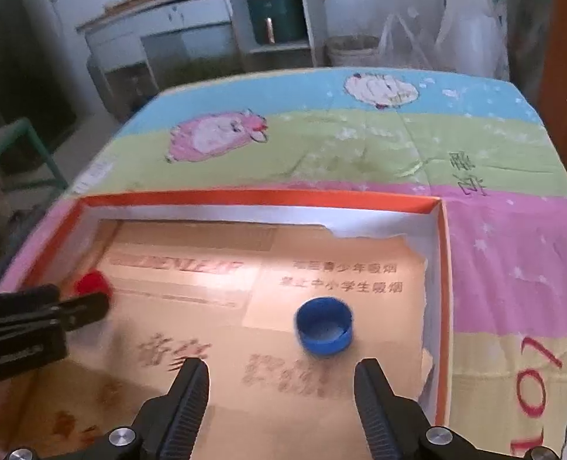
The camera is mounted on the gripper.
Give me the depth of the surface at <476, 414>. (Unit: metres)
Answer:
Approximately 0.146 m.
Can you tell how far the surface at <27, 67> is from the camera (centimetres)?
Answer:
Approximately 191.5 cm.
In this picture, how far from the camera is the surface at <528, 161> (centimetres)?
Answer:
Approximately 27.5 cm.
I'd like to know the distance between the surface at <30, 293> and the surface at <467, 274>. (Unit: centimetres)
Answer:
About 30.2 cm, straight-line.
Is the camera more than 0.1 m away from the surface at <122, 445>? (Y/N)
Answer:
N.
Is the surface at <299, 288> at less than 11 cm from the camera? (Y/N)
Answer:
N.
